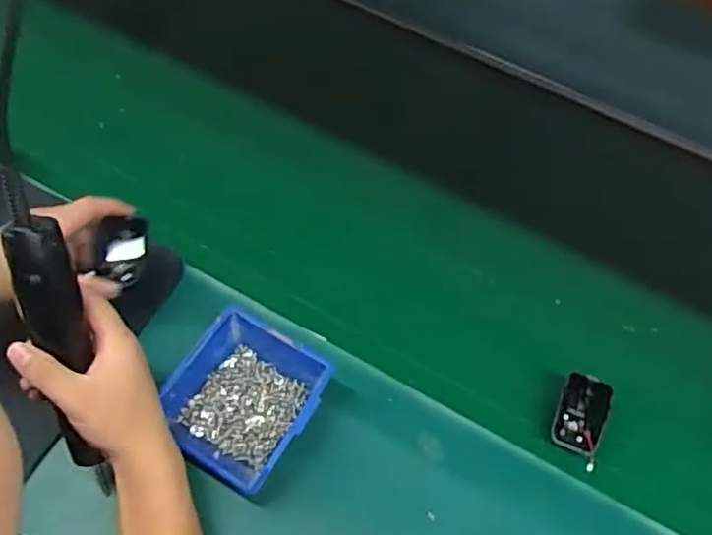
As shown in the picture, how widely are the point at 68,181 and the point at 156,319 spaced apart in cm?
21.4

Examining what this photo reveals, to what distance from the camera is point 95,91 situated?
0.769m

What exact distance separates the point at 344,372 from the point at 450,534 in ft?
0.558

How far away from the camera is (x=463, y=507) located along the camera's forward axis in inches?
21.75

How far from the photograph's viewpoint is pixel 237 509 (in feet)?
1.756

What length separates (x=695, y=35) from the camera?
96.6 centimetres

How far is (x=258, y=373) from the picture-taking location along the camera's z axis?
585 millimetres

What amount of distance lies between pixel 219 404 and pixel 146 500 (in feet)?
0.439

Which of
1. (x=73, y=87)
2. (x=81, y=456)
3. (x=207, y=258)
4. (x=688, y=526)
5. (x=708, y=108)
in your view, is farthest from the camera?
(x=708, y=108)

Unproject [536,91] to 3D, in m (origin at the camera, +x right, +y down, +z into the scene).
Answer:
(0.255, -0.248, 0.892)

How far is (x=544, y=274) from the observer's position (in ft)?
2.310

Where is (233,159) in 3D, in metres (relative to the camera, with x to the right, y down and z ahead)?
(-0.147, -0.129, 0.758)

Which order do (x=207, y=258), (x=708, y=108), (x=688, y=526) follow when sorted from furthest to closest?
(x=708, y=108) > (x=207, y=258) > (x=688, y=526)

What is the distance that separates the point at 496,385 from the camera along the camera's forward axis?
2.051 feet

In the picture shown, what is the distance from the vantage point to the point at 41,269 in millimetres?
421

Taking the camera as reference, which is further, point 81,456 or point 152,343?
point 152,343

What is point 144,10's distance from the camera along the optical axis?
0.987 m

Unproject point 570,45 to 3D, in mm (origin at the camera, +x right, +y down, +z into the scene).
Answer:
(316, -326, 930)

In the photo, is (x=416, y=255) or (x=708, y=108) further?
(x=708, y=108)

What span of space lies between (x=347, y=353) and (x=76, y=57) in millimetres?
512

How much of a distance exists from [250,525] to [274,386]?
0.120 m

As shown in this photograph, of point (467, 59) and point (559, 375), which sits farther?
point (467, 59)

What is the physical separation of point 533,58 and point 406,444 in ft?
2.023
